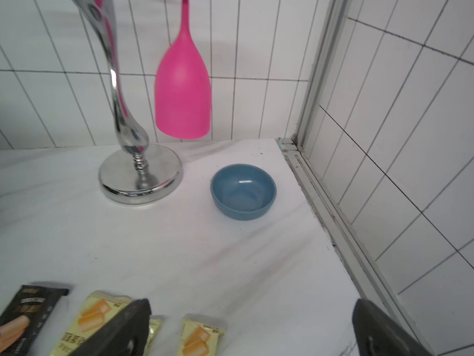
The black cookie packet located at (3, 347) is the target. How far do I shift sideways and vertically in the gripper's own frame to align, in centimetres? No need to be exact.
27 cm left, 16 cm down
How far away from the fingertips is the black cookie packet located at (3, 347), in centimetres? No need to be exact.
32 cm
